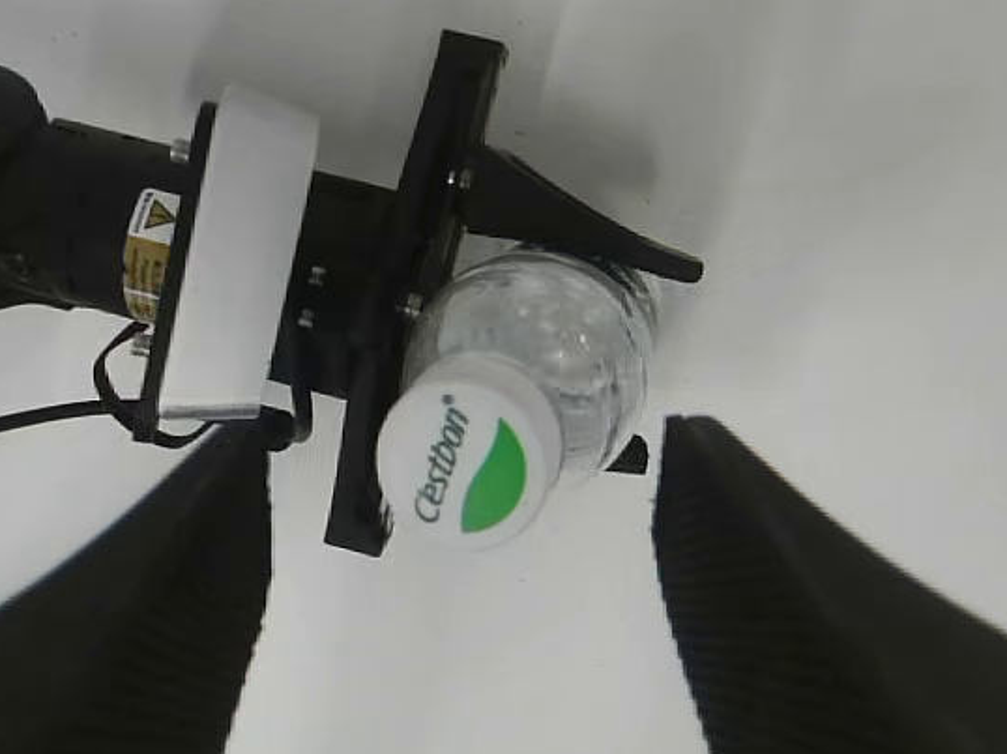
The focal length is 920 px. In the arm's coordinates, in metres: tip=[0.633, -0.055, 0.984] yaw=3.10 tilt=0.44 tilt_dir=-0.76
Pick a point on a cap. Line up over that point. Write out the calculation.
Cap: pixel (470, 468)
Spot straight below the gripper: (514, 433)
Offset right in the picture ~ -0.007 m
Offset up in the picture ~ -0.005 m
Picture right, in the arm's axes = (cos(yaw), sin(yaw)) = (cos(3.10), sin(3.10)) = (-0.999, 0.042)
Picture up, in the arm's axes = (-sin(yaw), cos(yaw)) = (-0.042, -0.999)
Move = offset right * picture right + offset up * picture up = -0.007 * (-0.999, 0.042) + (-0.005) * (-0.042, -0.999) = (0.007, 0.005) m
Target = tip + move = (0.633, -0.055) + (0.007, 0.005) = (0.640, -0.050) m
Length of the move = sqrt(0.007**2 + 0.005**2) = 0.009 m
Already lined up (within 0.02 m)? 0.009 < 0.02, so yes
